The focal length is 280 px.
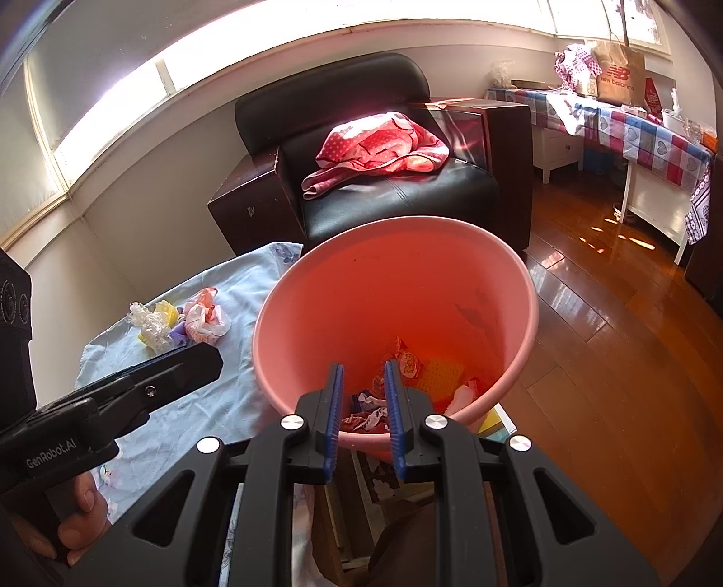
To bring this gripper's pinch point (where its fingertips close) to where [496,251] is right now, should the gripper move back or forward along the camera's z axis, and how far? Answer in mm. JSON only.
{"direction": "forward", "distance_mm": 84}

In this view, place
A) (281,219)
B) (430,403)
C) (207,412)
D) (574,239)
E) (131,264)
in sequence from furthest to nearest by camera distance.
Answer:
(131,264) > (574,239) > (281,219) > (207,412) > (430,403)

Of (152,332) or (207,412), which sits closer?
(207,412)

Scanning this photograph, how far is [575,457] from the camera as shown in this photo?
410 millimetres

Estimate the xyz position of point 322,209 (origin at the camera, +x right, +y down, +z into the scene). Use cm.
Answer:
(-11.1, -24.3, 73.5)

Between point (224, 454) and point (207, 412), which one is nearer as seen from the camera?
point (224, 454)

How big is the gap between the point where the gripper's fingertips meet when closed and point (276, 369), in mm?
105

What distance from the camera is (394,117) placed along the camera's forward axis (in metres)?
0.771

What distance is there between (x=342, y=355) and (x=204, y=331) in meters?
0.161

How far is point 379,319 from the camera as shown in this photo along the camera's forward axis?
344 millimetres

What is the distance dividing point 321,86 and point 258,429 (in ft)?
3.721

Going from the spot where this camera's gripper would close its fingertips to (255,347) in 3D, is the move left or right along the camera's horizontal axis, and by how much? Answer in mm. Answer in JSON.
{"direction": "left", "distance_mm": 84}

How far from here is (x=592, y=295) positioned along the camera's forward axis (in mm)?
676

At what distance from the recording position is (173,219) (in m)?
1.102

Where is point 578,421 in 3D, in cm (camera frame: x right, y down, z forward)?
(51.3, 29.4, 46.3)

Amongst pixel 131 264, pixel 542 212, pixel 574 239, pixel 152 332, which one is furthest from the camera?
pixel 131 264

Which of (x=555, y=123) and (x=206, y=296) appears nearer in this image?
(x=206, y=296)

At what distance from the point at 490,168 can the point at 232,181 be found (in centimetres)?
70.5

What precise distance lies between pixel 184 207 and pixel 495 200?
1308mm

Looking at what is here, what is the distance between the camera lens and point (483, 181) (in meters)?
0.669

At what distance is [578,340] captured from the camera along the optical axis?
60.2 centimetres

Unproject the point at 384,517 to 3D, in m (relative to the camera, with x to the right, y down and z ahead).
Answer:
(0.039, 0.397, 0.386)

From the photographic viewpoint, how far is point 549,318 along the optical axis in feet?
2.243

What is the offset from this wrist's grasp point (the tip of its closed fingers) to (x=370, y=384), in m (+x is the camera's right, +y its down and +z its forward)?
(0.009, 0.082, 0.239)

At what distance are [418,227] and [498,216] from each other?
630 millimetres

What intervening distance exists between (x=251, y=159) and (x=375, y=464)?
3.254 ft

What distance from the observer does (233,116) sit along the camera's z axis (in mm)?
927
